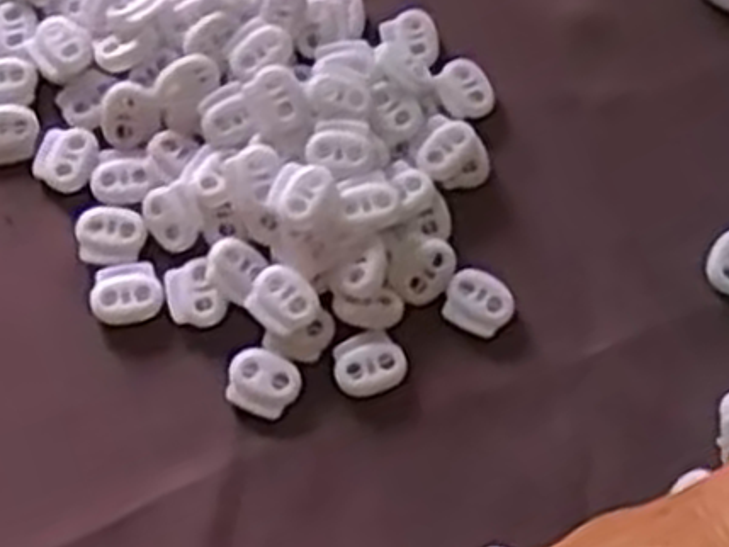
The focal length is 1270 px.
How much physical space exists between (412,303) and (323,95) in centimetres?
7.4

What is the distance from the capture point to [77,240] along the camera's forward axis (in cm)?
40.9

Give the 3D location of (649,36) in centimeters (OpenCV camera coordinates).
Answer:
(10.1, -8.4, 44.1)

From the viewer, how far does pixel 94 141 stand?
421mm

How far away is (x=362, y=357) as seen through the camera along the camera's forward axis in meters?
0.40

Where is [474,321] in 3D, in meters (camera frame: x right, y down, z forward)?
(0.035, 0.015, 0.402)

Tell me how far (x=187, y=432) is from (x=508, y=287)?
0.359 ft

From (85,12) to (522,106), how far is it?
15.3 cm

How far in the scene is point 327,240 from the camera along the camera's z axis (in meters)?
0.40

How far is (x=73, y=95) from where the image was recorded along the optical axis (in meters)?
0.42

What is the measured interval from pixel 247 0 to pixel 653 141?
5.77 inches

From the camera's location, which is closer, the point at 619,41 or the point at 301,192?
the point at 301,192

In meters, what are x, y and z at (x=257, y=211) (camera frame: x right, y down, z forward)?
(-0.034, -0.020, 0.405)

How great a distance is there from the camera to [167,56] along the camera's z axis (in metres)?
0.42

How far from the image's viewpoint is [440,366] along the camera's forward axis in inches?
15.77

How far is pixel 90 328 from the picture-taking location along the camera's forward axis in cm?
40.2

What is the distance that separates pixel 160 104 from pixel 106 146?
23mm

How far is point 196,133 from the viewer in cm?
41.8

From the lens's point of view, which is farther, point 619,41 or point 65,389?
point 619,41

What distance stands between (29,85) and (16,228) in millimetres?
51
